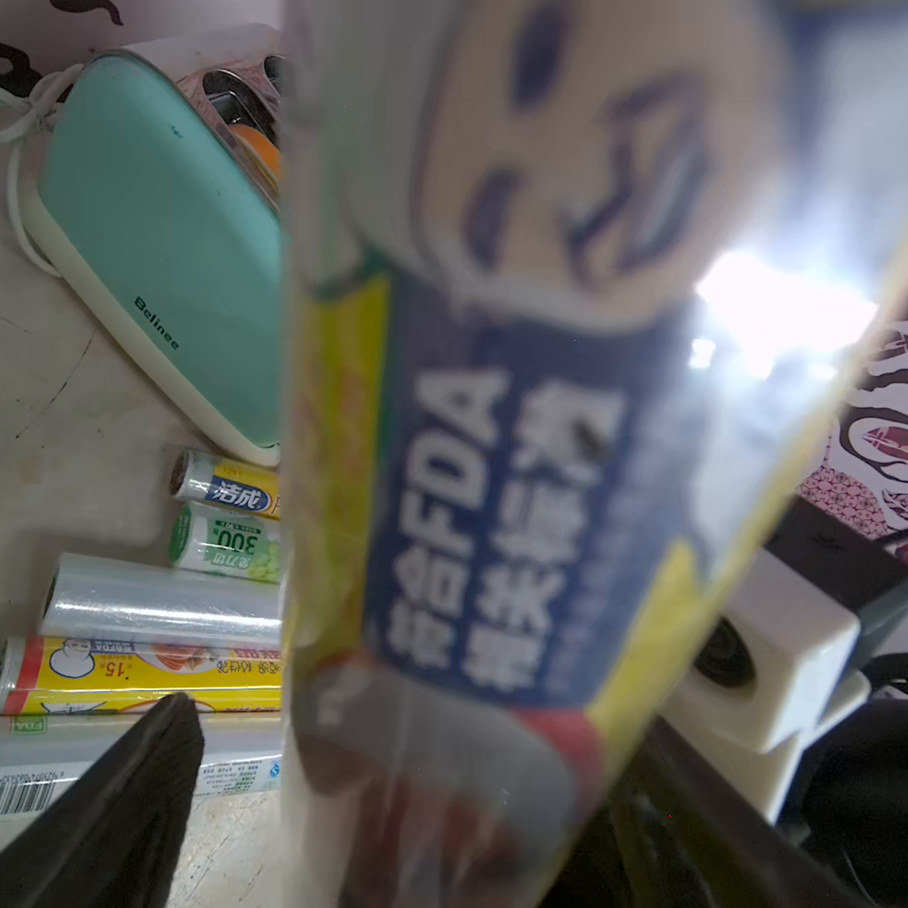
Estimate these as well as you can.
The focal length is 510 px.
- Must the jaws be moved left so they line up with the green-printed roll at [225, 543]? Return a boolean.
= True
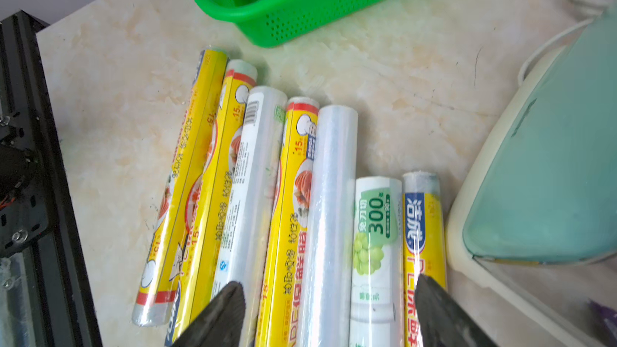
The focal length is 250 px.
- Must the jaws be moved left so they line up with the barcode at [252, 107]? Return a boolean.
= True
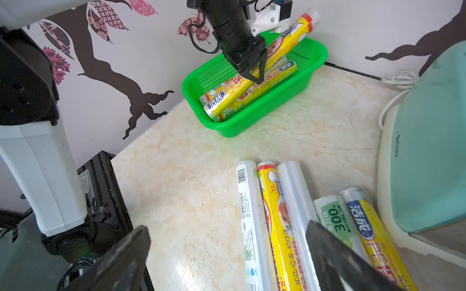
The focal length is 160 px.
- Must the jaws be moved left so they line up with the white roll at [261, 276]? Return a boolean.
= False
